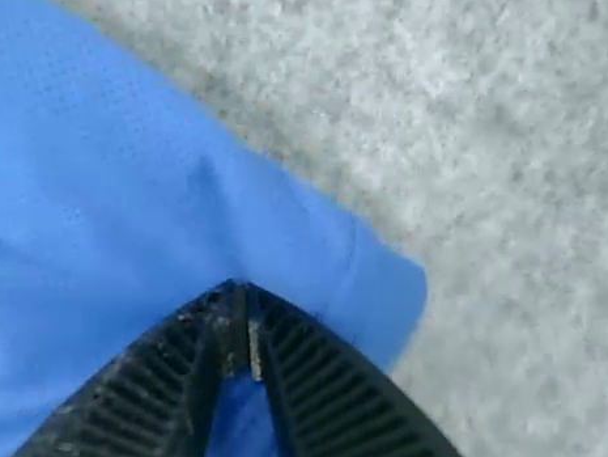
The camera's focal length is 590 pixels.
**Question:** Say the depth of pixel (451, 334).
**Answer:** 0.139 metres

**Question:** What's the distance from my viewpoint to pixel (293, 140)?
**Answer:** 0.120 metres

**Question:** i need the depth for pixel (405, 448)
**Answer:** 0.089 metres

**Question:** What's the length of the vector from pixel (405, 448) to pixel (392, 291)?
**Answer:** 0.048 metres

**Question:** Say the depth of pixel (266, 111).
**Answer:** 0.117 metres

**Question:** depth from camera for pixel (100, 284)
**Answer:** 0.119 metres

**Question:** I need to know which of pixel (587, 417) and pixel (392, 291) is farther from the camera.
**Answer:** pixel (587, 417)

